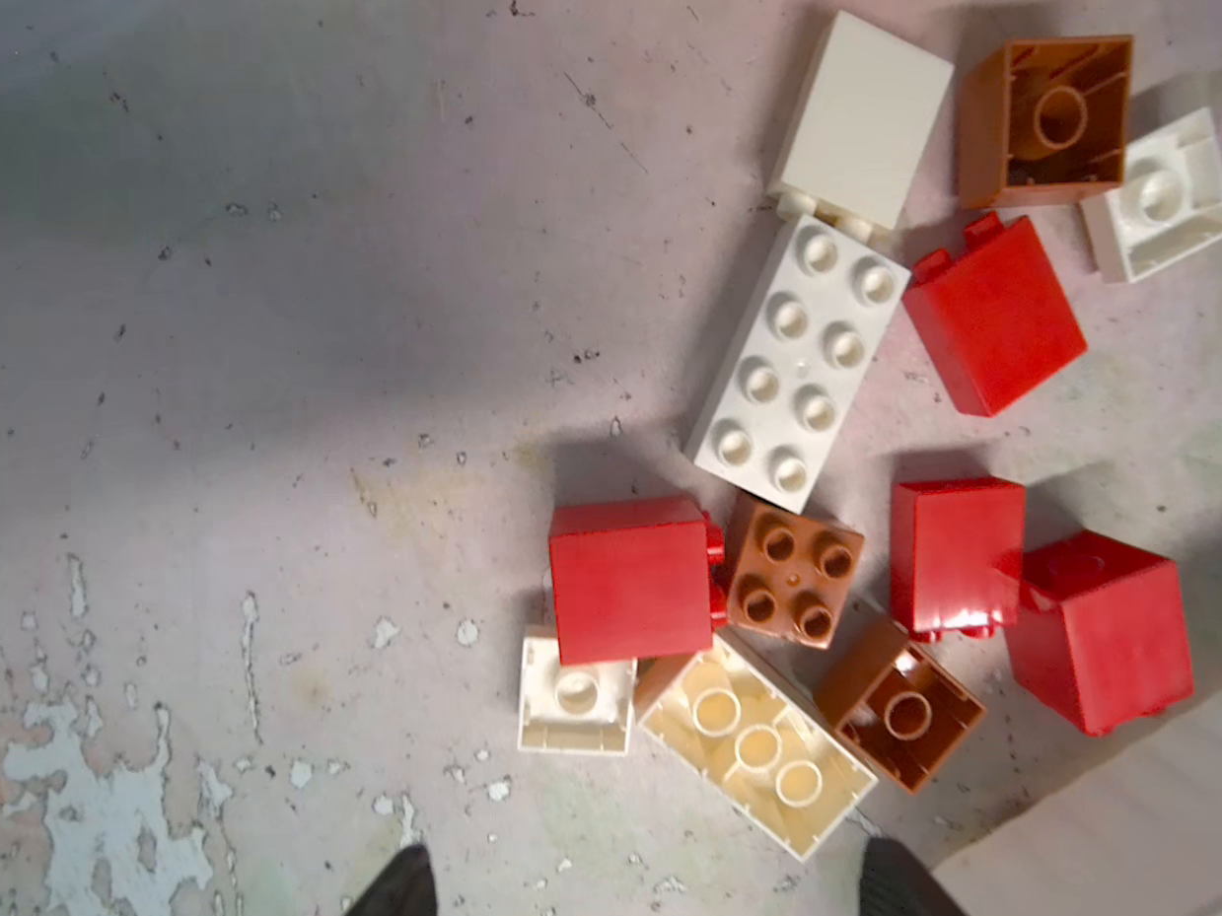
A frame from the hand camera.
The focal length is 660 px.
[request] To retreat from the red lego at column 989, row 308, should a gripper at the image's centre head right or left in the picture?
[reply] left
[request] Is the red lego at column 989, row 308's pixel x-coordinate greater than half the image width?
[reply] yes
